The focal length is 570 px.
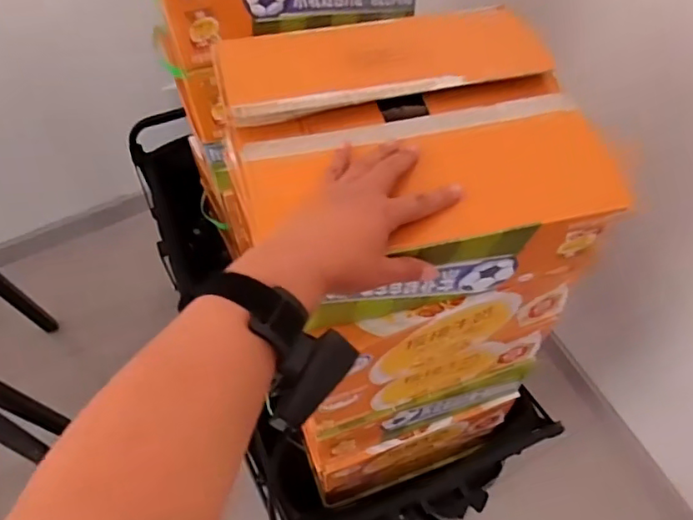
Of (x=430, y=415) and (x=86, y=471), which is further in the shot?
(x=430, y=415)

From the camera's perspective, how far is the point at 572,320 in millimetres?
1287

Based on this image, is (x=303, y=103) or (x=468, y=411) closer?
(x=303, y=103)

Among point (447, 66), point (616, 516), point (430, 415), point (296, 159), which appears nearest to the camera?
point (296, 159)

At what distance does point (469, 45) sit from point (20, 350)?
59.25 inches

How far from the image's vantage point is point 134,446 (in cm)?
26.3

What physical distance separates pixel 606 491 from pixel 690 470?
224 millimetres

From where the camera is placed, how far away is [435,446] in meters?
0.883

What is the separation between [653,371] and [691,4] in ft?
2.319

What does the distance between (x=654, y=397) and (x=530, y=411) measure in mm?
452

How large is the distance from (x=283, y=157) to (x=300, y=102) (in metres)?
0.054

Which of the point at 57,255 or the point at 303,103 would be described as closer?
the point at 303,103

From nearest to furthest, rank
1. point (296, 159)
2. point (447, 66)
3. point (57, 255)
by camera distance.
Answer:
1. point (296, 159)
2. point (447, 66)
3. point (57, 255)

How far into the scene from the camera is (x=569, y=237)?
1.618 ft

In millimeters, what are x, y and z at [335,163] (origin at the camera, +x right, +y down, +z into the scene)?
(-7, -78, 480)

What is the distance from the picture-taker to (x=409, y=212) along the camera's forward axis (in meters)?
0.442

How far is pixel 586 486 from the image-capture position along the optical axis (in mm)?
1373

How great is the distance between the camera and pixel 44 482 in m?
0.249

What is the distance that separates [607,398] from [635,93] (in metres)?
0.701

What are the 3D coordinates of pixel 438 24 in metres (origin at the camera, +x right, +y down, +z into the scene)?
(0.092, -0.227, 0.575)

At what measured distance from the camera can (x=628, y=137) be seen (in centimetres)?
105.3

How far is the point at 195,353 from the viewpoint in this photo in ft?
1.001

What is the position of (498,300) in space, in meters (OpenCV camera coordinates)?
(0.153, 0.042, 0.560)
